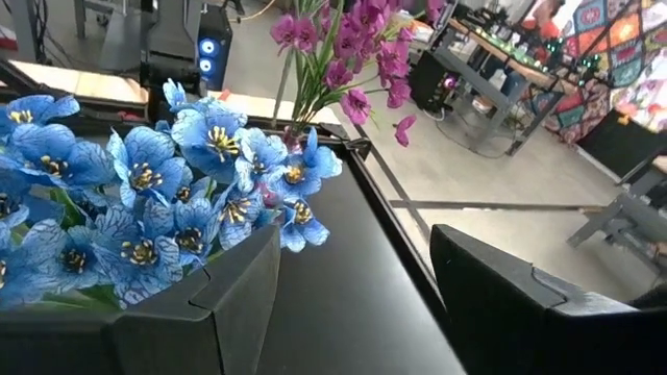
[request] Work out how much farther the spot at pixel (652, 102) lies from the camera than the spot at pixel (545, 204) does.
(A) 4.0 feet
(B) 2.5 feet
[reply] (B) 2.5 feet
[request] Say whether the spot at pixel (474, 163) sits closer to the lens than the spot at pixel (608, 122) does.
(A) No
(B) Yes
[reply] (B) Yes
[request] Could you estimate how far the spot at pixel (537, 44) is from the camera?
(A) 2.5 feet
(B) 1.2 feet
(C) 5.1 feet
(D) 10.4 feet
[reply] (D) 10.4 feet
